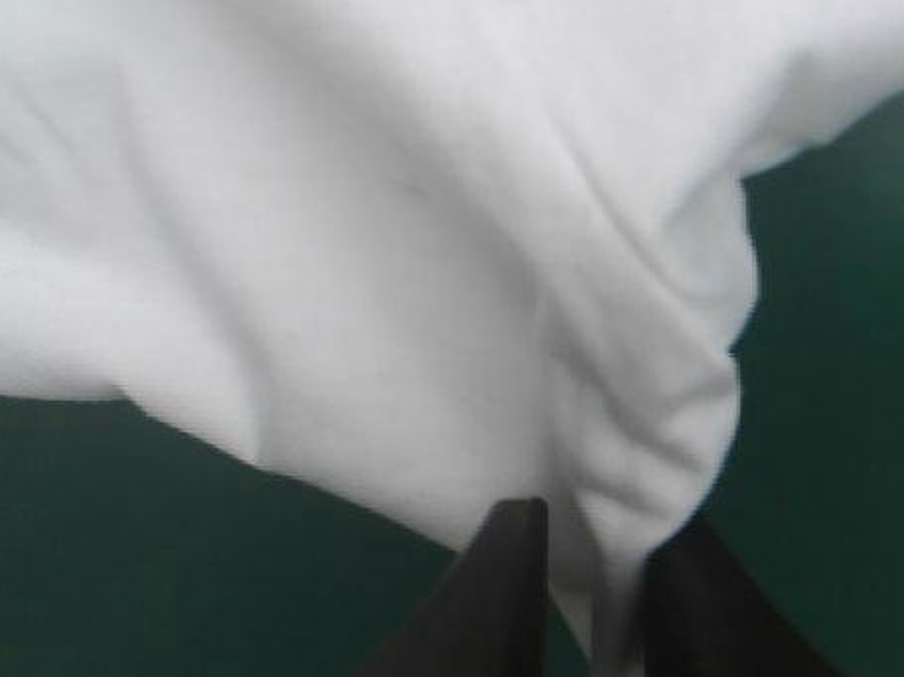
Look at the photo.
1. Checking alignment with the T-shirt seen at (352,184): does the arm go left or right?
Easy: left.
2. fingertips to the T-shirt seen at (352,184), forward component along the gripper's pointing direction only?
Roughly 28 mm.
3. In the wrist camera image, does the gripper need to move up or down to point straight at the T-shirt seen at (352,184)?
Head up to aim at the T-shirt seen at (352,184).
